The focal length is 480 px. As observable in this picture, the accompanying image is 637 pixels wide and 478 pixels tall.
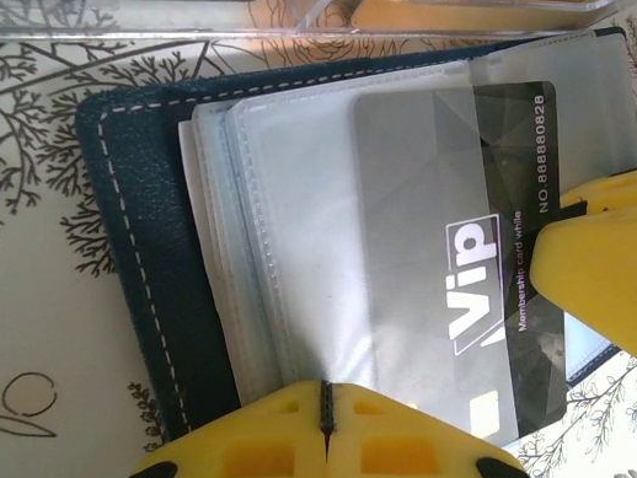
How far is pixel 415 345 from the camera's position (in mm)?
99

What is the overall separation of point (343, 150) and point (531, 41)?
0.062 metres

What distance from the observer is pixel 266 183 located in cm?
8.1

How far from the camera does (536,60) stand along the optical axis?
0.370 feet

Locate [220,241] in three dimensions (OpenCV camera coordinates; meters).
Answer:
(-0.016, 0.000, 0.080)

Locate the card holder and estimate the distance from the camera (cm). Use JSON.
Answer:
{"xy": [134, 245], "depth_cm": 7.7}

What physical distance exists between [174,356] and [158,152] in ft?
0.113

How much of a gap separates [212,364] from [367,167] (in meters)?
0.046

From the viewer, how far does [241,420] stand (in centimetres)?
7.5

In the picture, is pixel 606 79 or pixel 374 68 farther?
pixel 606 79

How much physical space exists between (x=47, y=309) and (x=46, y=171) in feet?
0.073

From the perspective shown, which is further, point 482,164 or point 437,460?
point 482,164

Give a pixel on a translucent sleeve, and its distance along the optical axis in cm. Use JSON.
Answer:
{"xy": [288, 245], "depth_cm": 8.5}

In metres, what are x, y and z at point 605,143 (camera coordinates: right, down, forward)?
(0.080, -0.027, 0.132)

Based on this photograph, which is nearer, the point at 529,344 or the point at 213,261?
the point at 213,261

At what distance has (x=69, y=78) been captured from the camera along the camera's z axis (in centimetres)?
7.6

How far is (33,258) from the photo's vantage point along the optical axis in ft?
0.247

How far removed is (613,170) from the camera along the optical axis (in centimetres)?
13.5

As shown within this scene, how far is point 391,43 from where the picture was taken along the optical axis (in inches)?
4.31
